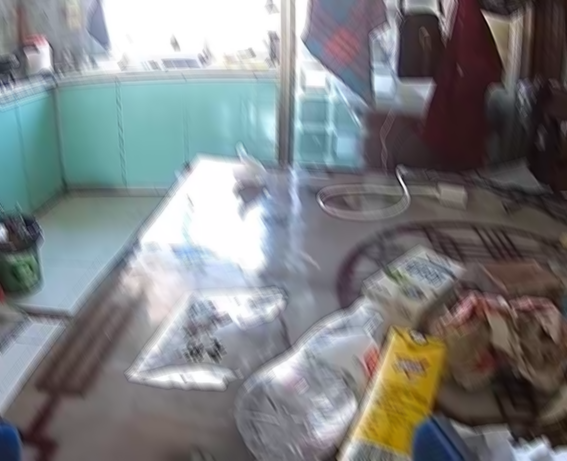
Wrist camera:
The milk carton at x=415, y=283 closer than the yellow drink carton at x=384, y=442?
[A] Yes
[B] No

B

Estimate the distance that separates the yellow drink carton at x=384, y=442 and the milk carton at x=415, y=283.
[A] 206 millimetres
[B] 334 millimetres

A

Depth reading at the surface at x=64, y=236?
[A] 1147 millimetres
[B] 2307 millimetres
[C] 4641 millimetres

B

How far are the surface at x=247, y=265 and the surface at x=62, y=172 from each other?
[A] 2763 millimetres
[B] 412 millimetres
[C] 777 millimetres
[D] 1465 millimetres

A

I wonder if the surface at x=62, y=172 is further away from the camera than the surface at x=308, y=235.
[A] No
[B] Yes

B

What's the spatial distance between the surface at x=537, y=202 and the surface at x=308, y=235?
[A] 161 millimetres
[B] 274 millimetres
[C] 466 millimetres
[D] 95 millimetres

C

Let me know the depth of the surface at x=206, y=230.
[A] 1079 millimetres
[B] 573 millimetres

B

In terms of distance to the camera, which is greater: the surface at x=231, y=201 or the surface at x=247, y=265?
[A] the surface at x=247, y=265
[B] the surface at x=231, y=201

B

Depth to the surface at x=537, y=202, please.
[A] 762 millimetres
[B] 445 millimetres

A

